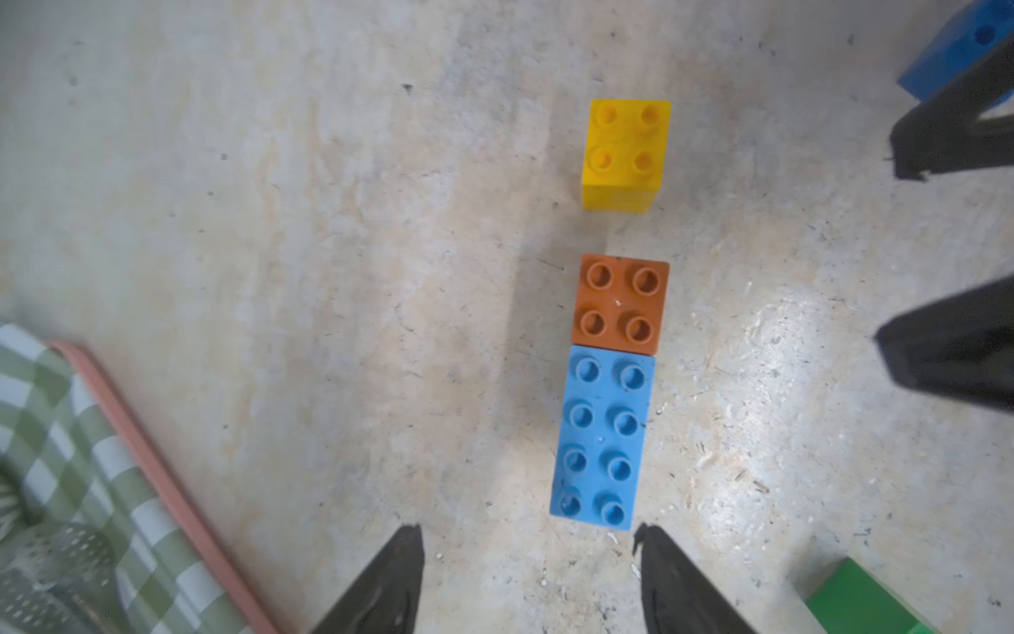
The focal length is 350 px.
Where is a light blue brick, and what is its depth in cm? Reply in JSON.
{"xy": [607, 394], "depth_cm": 12.9}
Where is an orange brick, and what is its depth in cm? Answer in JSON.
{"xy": [621, 285], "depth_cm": 12.4}
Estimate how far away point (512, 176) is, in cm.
18.4
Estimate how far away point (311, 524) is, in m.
0.22
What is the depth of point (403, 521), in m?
0.21
